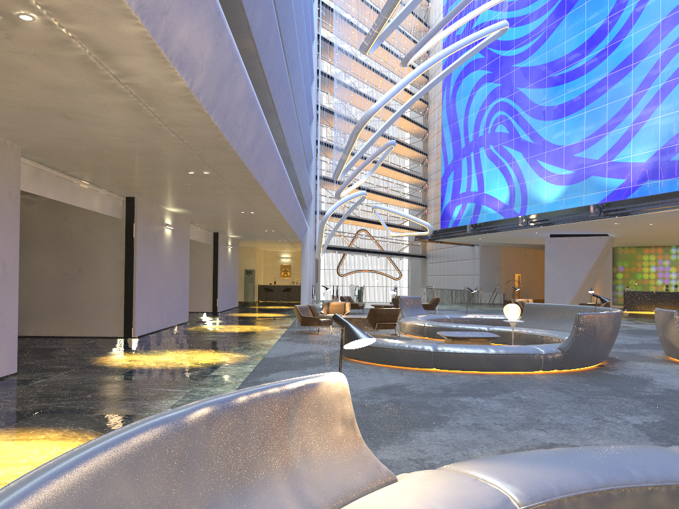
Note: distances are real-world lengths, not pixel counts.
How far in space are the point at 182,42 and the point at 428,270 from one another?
5391cm

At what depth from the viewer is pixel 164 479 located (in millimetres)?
2003

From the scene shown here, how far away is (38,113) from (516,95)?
2954cm

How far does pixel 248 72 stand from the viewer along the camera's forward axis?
589 inches

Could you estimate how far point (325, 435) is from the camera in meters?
2.97

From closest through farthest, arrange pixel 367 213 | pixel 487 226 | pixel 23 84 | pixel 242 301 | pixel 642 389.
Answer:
pixel 23 84, pixel 642 389, pixel 487 226, pixel 242 301, pixel 367 213

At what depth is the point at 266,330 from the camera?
16903 millimetres

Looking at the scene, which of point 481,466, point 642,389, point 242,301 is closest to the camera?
point 481,466

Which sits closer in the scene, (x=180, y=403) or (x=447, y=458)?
(x=447, y=458)

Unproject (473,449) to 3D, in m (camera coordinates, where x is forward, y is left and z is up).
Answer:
(5.18, -1.18, -1.54)

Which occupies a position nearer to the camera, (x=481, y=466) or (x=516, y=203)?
(x=481, y=466)

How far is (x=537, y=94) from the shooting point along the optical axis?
100ft

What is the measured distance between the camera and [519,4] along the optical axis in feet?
105

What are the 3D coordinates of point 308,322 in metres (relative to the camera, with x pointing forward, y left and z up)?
(15.89, 0.85, -1.30)

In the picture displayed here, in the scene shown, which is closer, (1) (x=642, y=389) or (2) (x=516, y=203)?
(1) (x=642, y=389)

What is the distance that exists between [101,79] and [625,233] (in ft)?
98.1

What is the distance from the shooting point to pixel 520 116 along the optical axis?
31.9 metres

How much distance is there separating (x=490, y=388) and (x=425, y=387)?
906 millimetres

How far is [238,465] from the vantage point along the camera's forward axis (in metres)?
2.43

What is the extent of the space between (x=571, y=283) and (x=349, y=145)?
15.3 meters

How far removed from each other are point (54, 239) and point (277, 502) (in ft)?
44.7

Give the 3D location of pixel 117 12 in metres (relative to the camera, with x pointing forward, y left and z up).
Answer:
(4.38, 1.65, 1.95)

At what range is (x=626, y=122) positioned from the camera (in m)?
24.8
